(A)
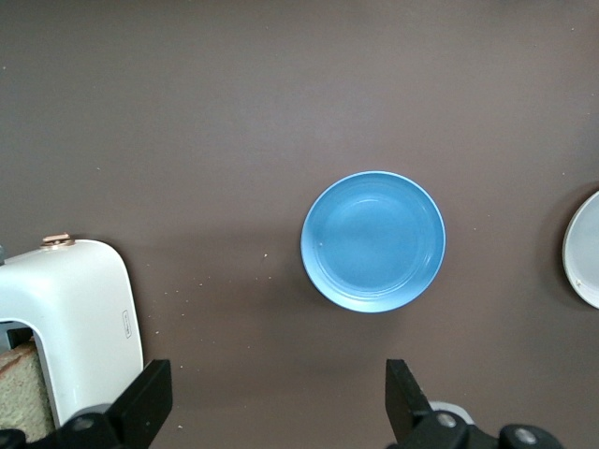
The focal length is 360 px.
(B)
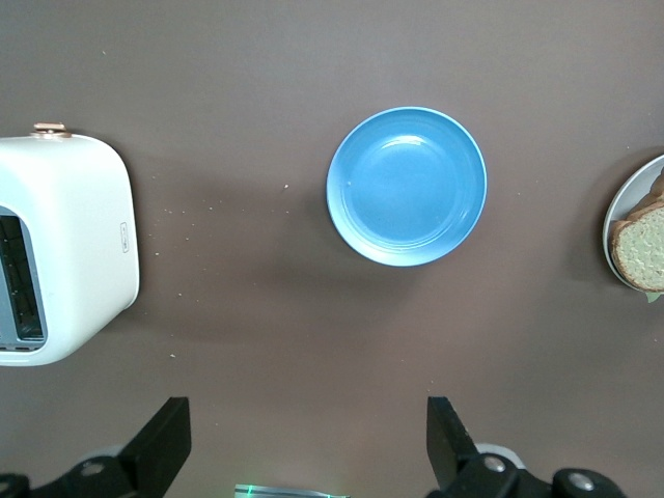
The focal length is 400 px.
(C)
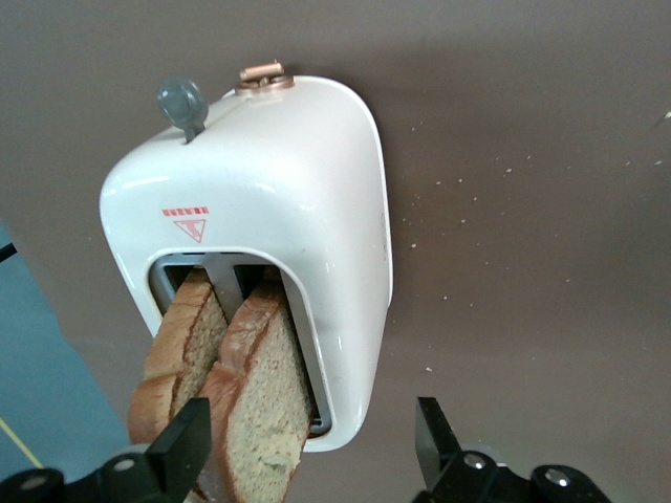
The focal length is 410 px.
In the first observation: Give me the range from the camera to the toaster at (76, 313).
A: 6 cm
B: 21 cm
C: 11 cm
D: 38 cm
D: 38 cm
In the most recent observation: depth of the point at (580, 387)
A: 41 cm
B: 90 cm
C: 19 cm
A: 41 cm
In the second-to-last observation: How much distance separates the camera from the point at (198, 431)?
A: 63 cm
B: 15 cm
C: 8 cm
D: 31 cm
A: 63 cm
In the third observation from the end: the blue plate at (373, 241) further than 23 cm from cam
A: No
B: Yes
B: Yes
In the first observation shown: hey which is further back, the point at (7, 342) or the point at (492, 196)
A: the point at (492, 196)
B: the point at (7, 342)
A: the point at (492, 196)
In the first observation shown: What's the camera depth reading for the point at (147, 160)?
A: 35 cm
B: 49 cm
B: 49 cm
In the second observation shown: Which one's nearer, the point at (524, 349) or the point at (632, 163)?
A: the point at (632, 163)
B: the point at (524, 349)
A: the point at (632, 163)
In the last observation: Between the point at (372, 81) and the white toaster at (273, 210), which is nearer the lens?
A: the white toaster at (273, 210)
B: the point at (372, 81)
A: the white toaster at (273, 210)
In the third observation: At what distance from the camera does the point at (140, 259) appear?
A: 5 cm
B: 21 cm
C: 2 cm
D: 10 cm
B: 21 cm
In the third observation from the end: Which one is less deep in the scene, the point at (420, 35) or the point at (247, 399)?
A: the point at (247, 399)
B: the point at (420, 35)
B: the point at (420, 35)
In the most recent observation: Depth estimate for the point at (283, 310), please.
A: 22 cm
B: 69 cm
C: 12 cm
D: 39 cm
A: 22 cm
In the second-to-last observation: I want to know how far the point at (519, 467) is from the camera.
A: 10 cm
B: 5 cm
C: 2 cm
A: 10 cm
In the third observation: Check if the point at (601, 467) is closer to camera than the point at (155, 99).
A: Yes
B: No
B: No
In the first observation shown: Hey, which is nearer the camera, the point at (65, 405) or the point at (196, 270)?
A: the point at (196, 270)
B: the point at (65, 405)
B: the point at (65, 405)
